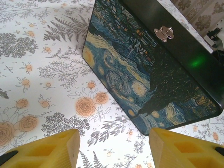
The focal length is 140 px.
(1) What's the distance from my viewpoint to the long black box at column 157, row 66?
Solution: Roughly 19.3cm.
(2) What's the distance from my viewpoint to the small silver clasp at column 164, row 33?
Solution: Roughly 18.6cm.
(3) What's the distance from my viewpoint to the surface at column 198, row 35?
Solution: Roughly 60.0cm.
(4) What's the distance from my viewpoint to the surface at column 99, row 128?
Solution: Roughly 27.8cm.
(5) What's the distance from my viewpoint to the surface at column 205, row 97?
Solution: Roughly 16.4cm.
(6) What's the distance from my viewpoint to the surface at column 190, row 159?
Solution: Roughly 5.7cm.
